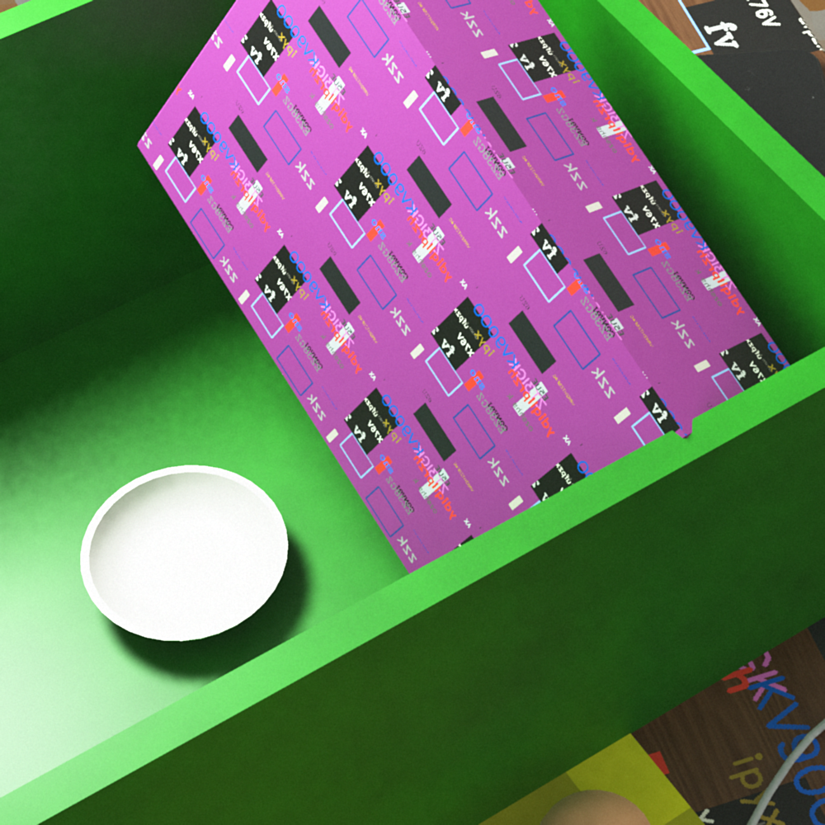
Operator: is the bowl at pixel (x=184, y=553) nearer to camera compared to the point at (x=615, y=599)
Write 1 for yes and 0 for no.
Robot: 0
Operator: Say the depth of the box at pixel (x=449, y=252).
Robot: Estimated at 25.1 inches.
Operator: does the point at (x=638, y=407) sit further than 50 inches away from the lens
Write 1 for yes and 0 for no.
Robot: 0
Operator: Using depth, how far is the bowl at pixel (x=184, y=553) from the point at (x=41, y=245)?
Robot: Roughly 5.6 inches in a straight line.
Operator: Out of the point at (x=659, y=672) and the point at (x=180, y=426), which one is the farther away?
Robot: The point at (x=180, y=426) is further.
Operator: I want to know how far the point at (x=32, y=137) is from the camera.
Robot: I'd estimate 29.5 inches.
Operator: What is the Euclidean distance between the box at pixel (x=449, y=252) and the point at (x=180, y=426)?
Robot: Straight line: 8.3 inches.
